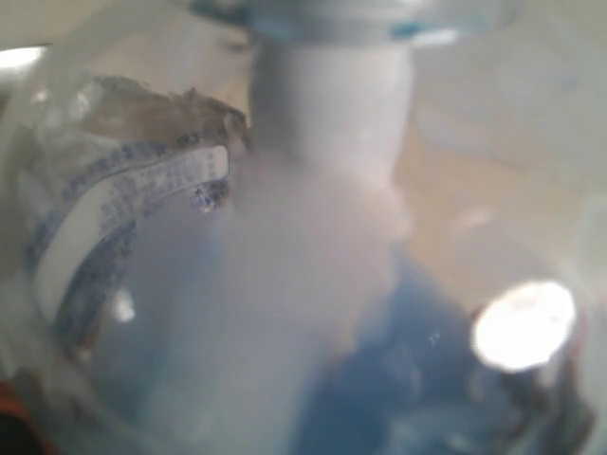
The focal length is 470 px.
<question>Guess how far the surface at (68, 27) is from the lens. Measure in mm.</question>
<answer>around 371 mm</answer>
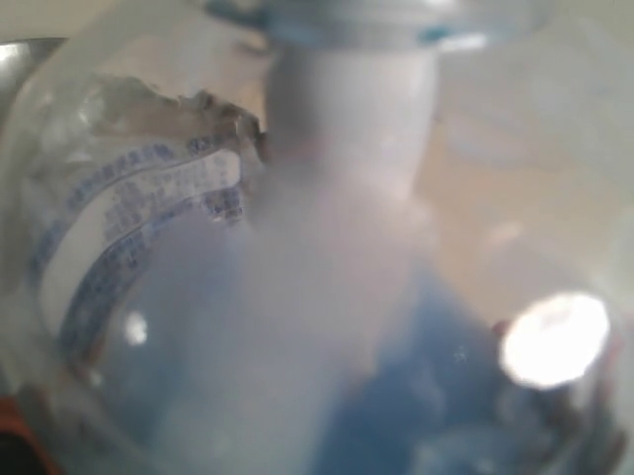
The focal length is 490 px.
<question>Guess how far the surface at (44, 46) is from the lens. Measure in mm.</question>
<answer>around 335 mm</answer>
